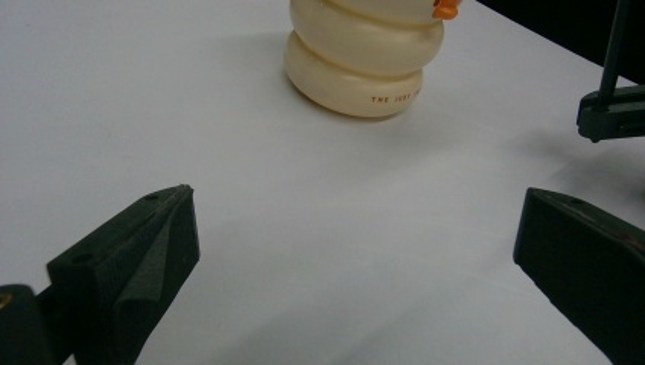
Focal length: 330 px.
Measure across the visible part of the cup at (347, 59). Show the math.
Real size ≈ 9.5 cm
Opposite edges: (285, 59), (432, 59)
Size in pixels = 432 - 285 = 147 px
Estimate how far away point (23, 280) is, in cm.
11.2
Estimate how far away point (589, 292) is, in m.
0.07
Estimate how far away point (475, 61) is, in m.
0.35
